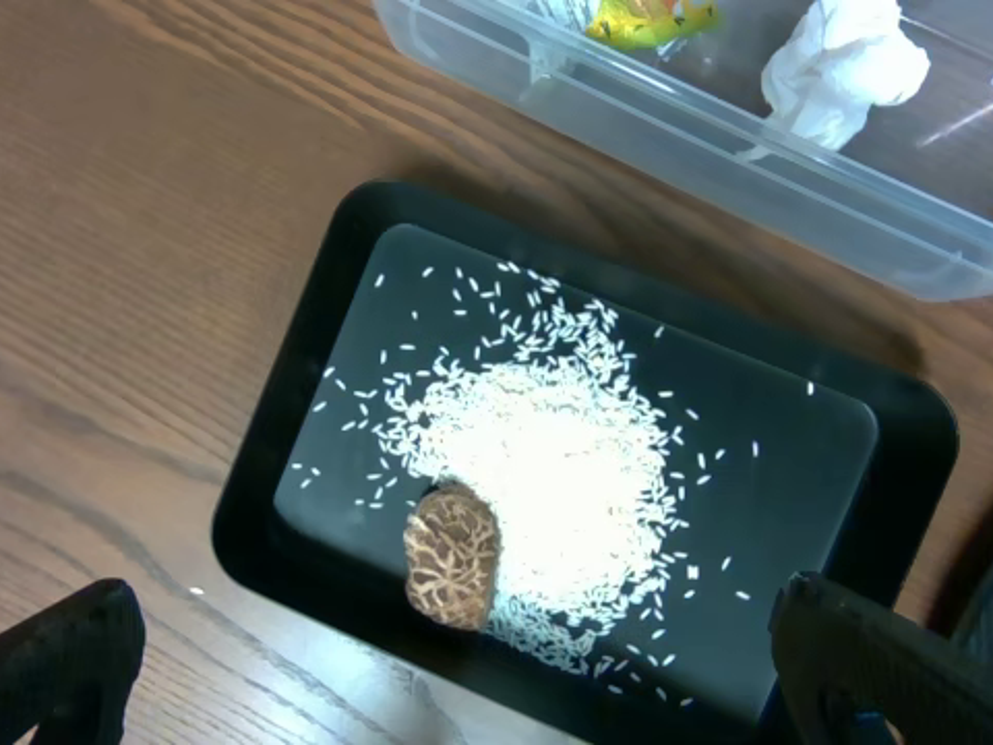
horizontal and vertical fingertip correction for the tissue seen at (847, 69) = 16.2 centimeters right, then 6.4 centimeters up
the tissue seen at (847, 69) along-axis offset from fingertips = 23.3 centimeters
